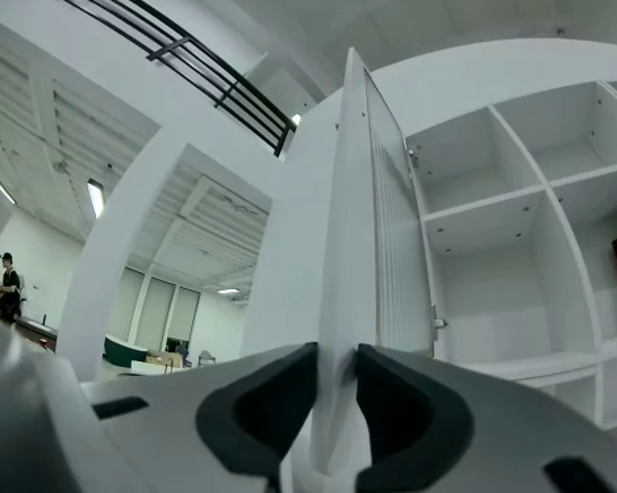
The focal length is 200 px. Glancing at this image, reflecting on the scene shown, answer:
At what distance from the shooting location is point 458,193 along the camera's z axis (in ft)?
1.837

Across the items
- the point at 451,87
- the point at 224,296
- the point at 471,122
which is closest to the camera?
the point at 471,122

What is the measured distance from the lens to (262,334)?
1067mm

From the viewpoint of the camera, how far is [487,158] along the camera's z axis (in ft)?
1.576

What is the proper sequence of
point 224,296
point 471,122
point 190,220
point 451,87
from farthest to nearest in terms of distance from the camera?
point 224,296 → point 190,220 → point 451,87 → point 471,122

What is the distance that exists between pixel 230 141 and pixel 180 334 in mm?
6231

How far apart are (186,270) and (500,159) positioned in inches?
217.88

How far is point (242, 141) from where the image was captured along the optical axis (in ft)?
5.212

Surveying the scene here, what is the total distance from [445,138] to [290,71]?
12.299 feet

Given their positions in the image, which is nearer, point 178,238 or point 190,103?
point 190,103

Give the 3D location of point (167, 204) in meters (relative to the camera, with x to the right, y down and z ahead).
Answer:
(-1.735, -0.504, 2.209)

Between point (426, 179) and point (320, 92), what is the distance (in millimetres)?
3621

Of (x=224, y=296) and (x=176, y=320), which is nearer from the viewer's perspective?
(x=176, y=320)

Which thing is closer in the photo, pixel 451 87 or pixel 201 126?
pixel 451 87

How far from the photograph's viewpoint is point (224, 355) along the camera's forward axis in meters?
5.845

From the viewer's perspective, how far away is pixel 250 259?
3.694 m

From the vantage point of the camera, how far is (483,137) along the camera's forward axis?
428mm

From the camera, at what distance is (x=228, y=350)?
5989 mm

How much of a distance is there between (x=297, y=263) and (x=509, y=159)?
3.270ft

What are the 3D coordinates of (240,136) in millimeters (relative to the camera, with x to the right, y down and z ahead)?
(-610, -945, 1576)

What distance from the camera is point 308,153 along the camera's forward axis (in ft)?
5.389

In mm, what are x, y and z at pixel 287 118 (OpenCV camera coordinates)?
(-324, -1719, 2437)

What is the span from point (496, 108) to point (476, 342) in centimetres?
66.4
